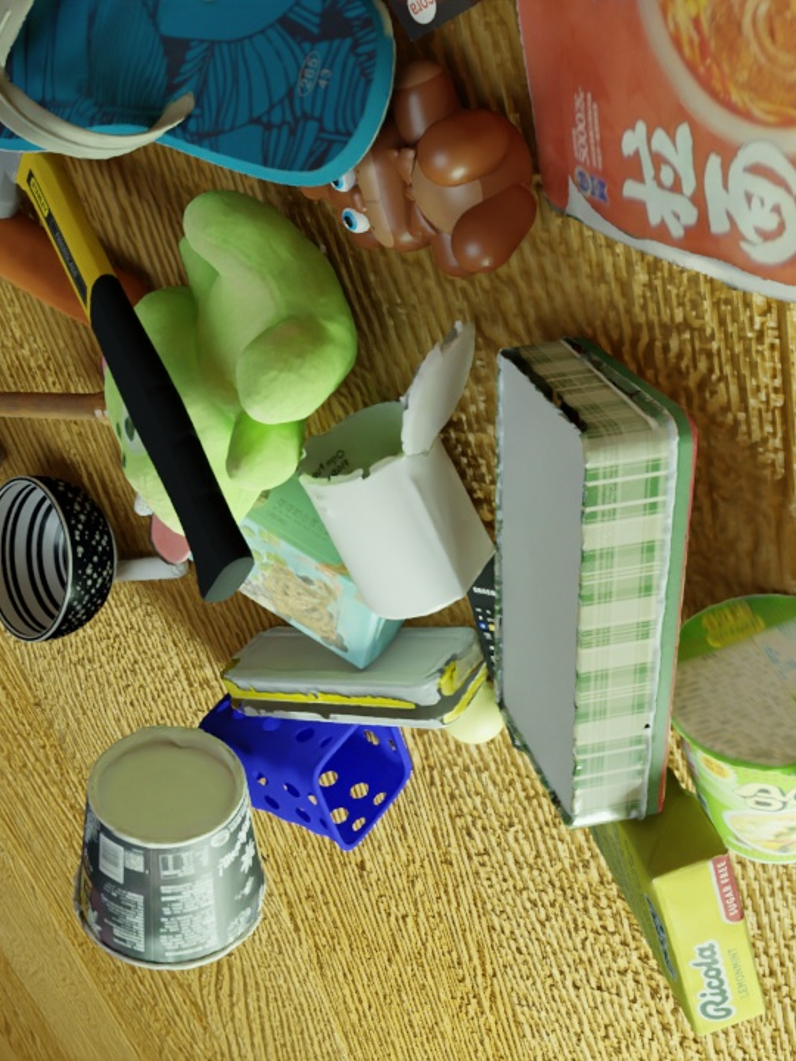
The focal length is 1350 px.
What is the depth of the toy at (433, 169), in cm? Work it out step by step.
Opposite edges: (380, 131), (518, 248)
True size: about 7.8 cm
Size in the image = sqrt((518 - 380)^2 + (248 - 131)^2) = 181 px
Depth = focal length * true size / size in the image = 1350 * 7.8 / 181 = 58.2 cm
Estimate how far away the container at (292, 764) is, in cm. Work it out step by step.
Opposite edges: (207, 712), (394, 801)
True size: about 14.4 cm
Size in the image = sqrt((394 - 207)^2 + (801 - 712)^2) = 207 px
Depth = focal length * true size / size in the image = 1350 * 14.4 / 207 = 93.9 cm
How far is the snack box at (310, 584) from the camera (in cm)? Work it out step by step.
Opposite edges: (253, 506), (366, 667)
True size: about 12.0 cm
Size in the image = sqrt((366 - 253)^2 + (667 - 506)^2) = 197 px
Depth = focal length * true size / size in the image = 1350 * 12.0 / 197 = 82.2 cm
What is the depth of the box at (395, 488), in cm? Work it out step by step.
Opposite edges: (431, 349), (452, 605)
True size: about 13.0 cm
Size in the image = sqrt((452 - 431)^2 + (605 - 349)^2) = 257 px
Depth = focal length * true size / size in the image = 1350 * 13.0 / 257 = 68.3 cm
